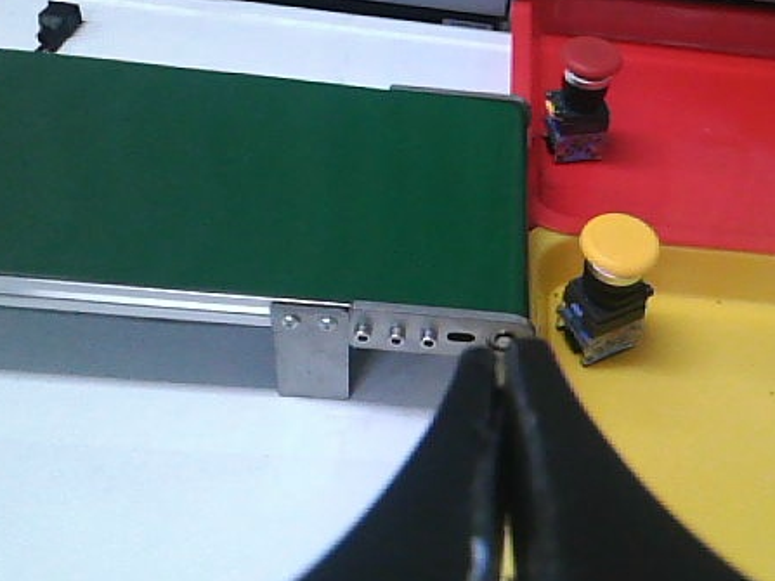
[request] narrower than 2 cm, the red button at pixel (592, 58)?
A) Yes
B) No
[reply] B
[request] Ignore everything else; how wide is the yellow button at pixel (618, 241)?
A) 1.8 cm
B) 0.5 cm
C) 0.9 cm
D) 3.6 cm
[reply] D
